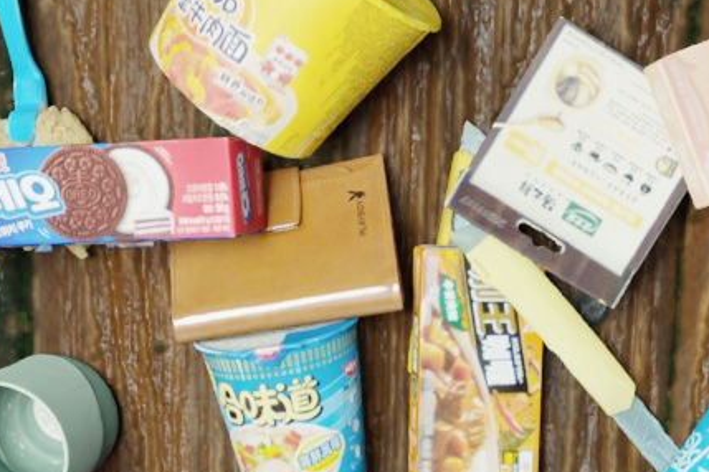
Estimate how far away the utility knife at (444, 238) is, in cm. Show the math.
Edges: (474, 124), (408, 367)
Physical size across the view ≈ 15.0 cm
Size in the image = sqrt((474 - 408)^2 + (367 - 124)^2) = 252 px
Focal length ≈ 1520 px
Distance = focal length * physical size / size in the image = 1520 * 15.0 / 252 = 90.5 cm
